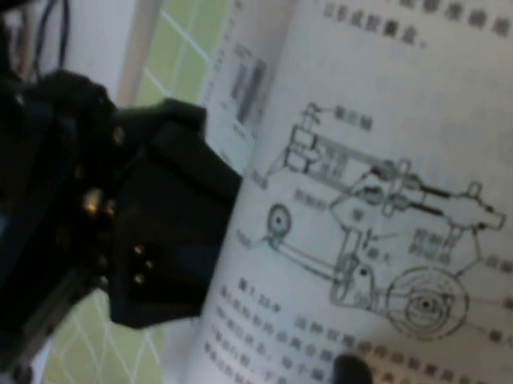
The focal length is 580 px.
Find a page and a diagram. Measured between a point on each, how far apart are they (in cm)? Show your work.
Page: pixel (408, 233), depth ≈ 10.9 cm
Diagram: pixel (422, 298), depth ≈ 11.0 cm
Offset in the image plane ≈ 1.3 cm
Depth offset = 11.0 − 10.9 = 0.1 cm
Total distance = √(offset in the image plane² + depth offset²) = √(1.3² + 0.1²) = 1.3 cm
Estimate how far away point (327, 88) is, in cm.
11.3
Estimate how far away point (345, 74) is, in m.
0.110
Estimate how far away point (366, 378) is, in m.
0.103
